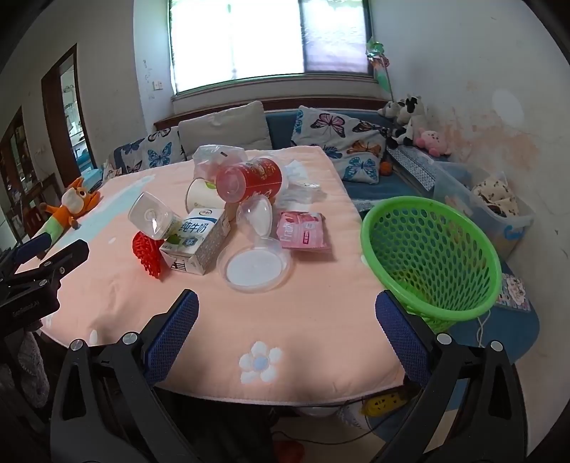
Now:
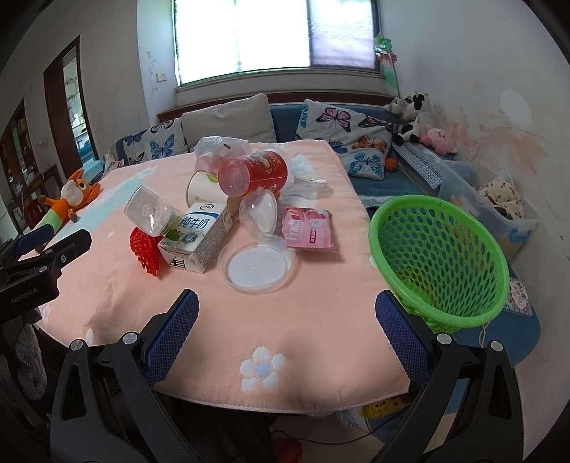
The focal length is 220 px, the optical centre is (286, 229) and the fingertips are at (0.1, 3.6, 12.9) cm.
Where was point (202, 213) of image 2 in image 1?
[201, 218]
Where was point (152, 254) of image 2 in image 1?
[154, 257]
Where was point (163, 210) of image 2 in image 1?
[164, 215]
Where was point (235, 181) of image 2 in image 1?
[232, 187]
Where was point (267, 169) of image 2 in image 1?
[262, 175]
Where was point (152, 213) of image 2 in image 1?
[154, 218]
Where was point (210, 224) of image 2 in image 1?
[209, 228]
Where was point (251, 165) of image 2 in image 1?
[247, 172]
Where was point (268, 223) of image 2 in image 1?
[264, 227]
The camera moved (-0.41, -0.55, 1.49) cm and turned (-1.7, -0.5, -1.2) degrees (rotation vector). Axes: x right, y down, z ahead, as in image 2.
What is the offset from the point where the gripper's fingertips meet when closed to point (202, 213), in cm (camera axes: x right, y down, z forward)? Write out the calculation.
Same point in image 1: (201, 218)
Lens distortion: small
With the camera's turn undone = (201, 218) rotated by (1.7, 0.5, 1.2) degrees = (203, 210)
Parallax in y = 210 - 213 = -3 px, too small to triangulate
Depth by eye: about 30.5 cm
Right of the camera: about -12.4 cm
Down from the camera: about -2.3 cm
Offset = (right, down, depth) - fingertips = (-12.4, -2.3, 30.5) - (0.1, 3.6, 12.9) = (-12.5, -5.9, 17.6) cm
Would closing now pinch that exact spot? no
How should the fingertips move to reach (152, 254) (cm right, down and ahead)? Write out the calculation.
Same point in image 1: (154, 257)
Lens distortion: too large to triangulate
Depth by eye: about 25.2 cm
Right of the camera: about -17.9 cm
Down from the camera: about 3.3 cm
Offset = (right, down, depth) - fingertips = (-17.9, 3.3, 25.2) - (0.1, 3.6, 12.9) = (-18.0, -0.3, 12.3) cm
Would closing now pinch that exact spot? no
